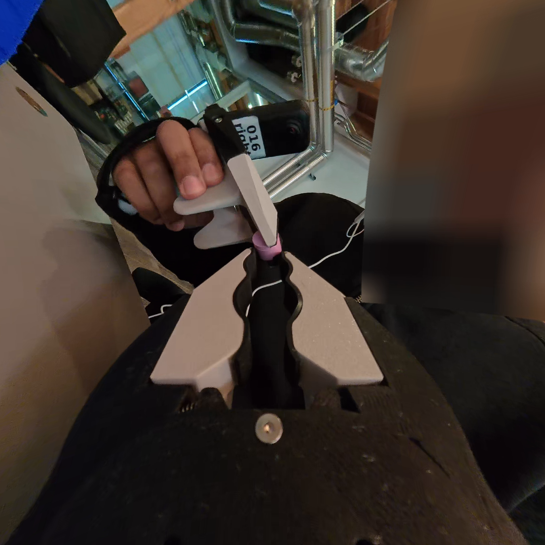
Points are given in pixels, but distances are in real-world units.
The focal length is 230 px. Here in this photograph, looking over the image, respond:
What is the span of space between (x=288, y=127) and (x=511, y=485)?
0.329 meters

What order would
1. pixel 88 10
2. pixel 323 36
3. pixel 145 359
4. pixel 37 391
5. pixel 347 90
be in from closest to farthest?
1. pixel 145 359
2. pixel 37 391
3. pixel 88 10
4. pixel 323 36
5. pixel 347 90

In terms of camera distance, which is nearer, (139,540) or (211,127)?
(139,540)

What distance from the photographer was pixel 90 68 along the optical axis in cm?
153.1

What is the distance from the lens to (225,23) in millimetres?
3062

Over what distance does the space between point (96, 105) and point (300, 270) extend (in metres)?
2.430

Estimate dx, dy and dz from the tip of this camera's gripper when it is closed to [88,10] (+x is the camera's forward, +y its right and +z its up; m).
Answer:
(1.232, -1.111, 1.569)

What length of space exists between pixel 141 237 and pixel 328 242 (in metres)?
0.220

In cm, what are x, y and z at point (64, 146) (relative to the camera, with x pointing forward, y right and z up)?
(29.0, -26.4, 15.9)

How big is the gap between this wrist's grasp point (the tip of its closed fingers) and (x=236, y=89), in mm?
4298

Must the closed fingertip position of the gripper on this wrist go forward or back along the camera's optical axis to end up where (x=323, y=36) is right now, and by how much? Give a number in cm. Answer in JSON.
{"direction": "forward", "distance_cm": 185.6}

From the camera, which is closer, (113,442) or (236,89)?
(113,442)

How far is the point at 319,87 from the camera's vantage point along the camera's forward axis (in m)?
2.376

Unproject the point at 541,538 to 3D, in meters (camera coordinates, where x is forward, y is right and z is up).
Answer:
(0.148, 0.174, -0.173)

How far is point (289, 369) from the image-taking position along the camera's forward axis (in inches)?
8.15

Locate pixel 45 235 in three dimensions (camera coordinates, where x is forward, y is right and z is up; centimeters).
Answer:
(15.7, -15.6, 2.5)

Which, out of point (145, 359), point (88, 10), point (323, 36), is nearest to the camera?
point (145, 359)

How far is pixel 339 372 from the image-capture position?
6.6 centimetres

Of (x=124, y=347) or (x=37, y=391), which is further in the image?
(x=124, y=347)

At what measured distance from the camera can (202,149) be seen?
0.158m

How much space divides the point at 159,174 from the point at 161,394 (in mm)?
165

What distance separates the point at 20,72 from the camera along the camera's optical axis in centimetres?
122.9

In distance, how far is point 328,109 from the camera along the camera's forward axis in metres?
2.521

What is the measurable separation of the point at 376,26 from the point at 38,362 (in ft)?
12.026

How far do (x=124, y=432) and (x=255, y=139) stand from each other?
0.808ft

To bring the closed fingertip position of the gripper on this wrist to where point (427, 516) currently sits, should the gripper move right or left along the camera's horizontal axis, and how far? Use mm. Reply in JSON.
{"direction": "right", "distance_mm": 27}

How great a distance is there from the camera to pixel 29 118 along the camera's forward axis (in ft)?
0.844
